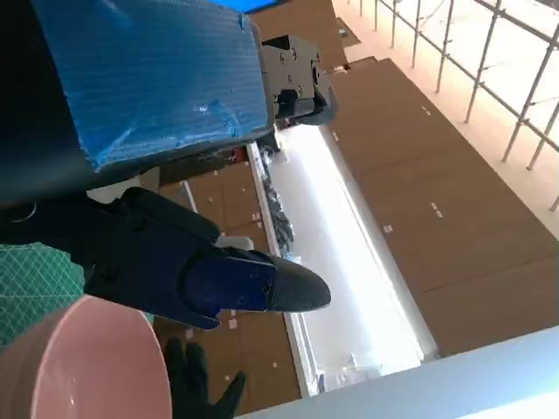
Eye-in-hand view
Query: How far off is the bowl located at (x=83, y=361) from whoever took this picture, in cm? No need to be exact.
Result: 33 cm.
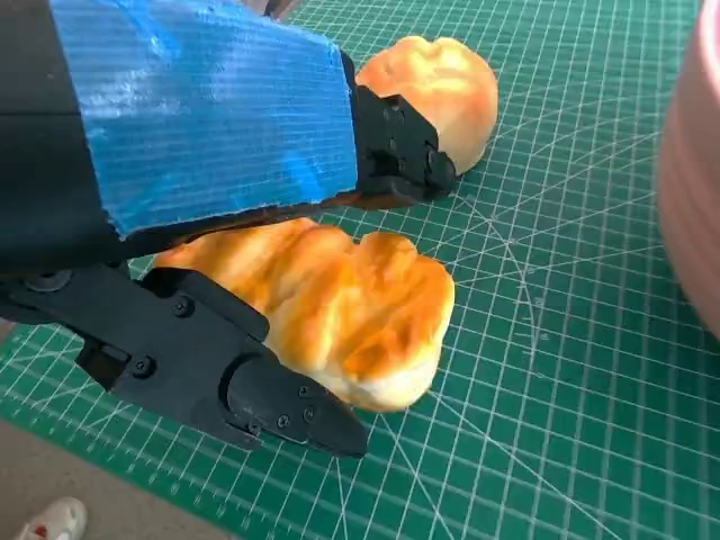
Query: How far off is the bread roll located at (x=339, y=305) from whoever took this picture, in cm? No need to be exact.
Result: 14 cm.
